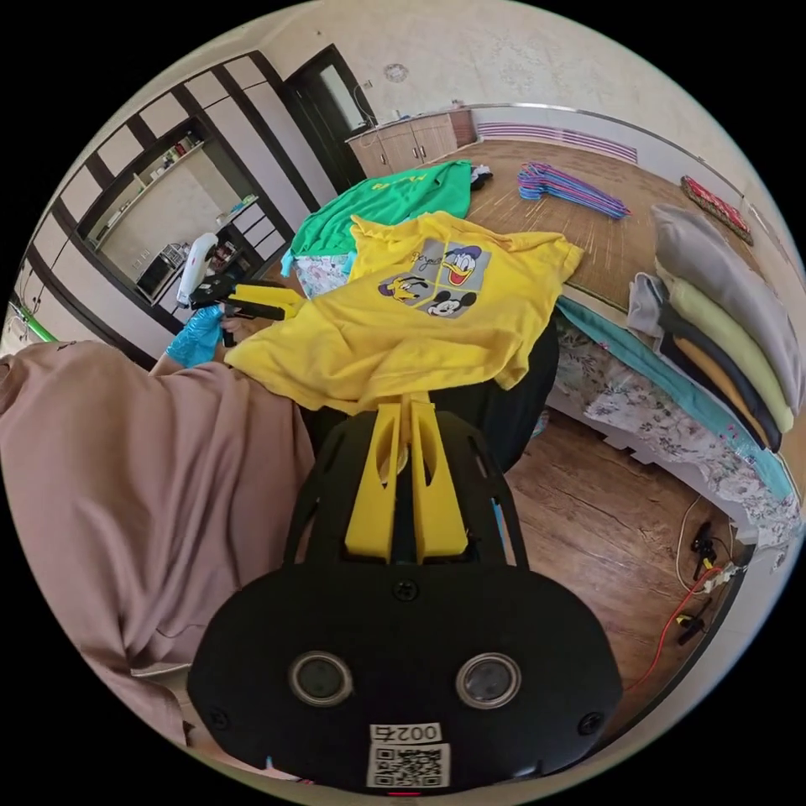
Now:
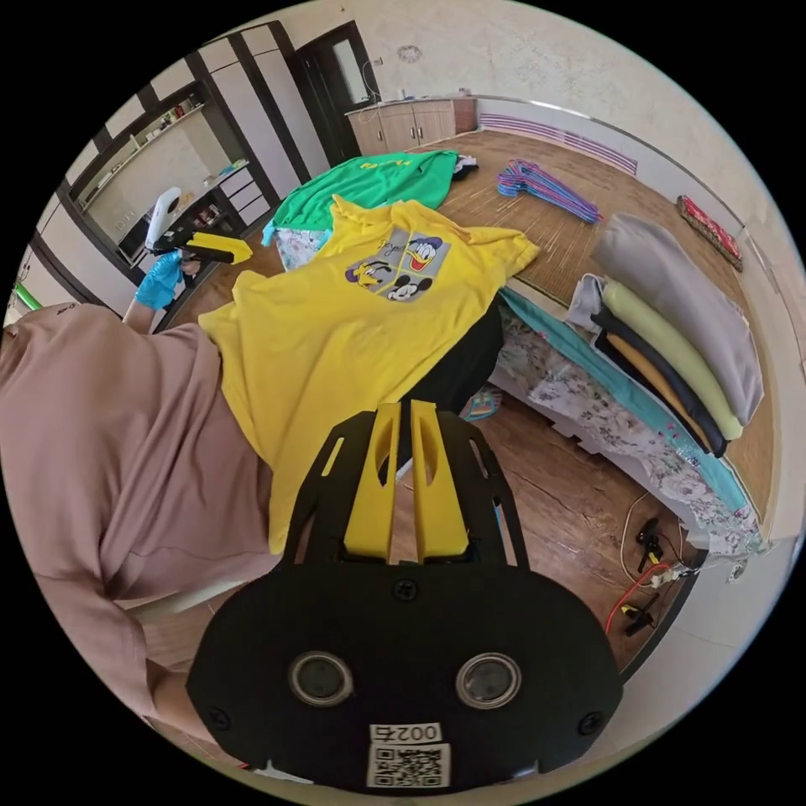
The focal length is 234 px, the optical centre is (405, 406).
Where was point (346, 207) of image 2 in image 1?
[368, 226]
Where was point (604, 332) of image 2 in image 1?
[668, 335]
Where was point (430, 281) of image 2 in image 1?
[474, 296]
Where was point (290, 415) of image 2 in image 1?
hidden
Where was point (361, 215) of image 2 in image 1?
[386, 232]
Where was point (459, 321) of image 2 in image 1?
[521, 336]
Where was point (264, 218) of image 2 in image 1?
[281, 251]
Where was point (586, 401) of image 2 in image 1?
[647, 412]
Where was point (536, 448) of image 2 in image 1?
[589, 465]
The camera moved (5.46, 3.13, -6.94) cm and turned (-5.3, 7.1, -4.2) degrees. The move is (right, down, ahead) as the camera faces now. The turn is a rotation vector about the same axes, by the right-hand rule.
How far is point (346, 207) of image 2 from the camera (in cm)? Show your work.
In image 1: (368, 226)
Lens distortion: too large to triangulate
Depth ≈ 63.6 cm
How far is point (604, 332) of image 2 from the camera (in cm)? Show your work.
In image 1: (668, 335)
Lens distortion: too large to triangulate
Depth ≈ 38.6 cm
